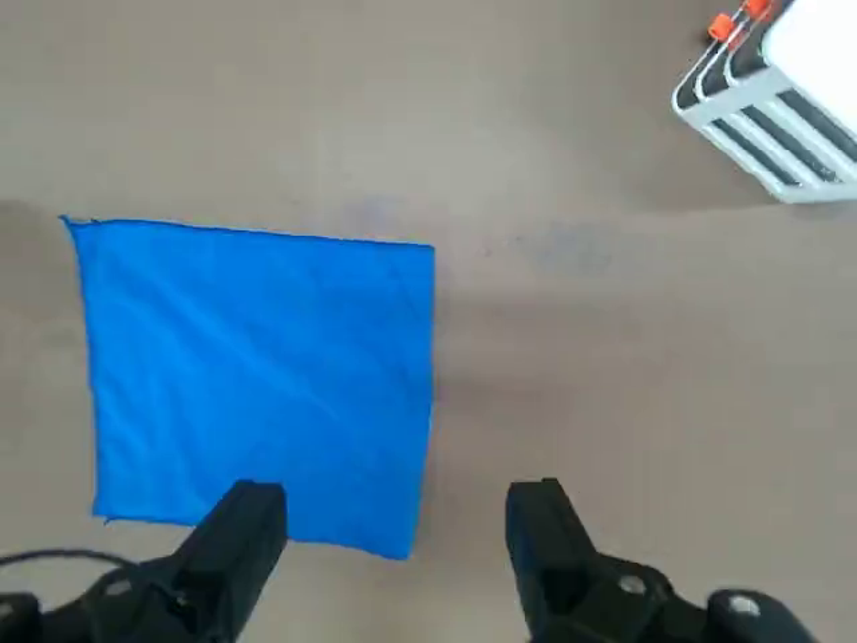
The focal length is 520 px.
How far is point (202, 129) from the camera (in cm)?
52.1
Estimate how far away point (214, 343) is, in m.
0.56
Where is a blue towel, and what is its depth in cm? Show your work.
Position in the image: (257, 355)
Endpoints: (90, 374), (430, 403)
Apparent span = √((430 − 90)² + (403 − 374)²) = 341 px
Real span ≈ 38.0 cm
Depth = focal length × real span ÷ apparent span = 520 × 38.0 ÷ 341 = 57.9 cm
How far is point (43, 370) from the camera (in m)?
0.58
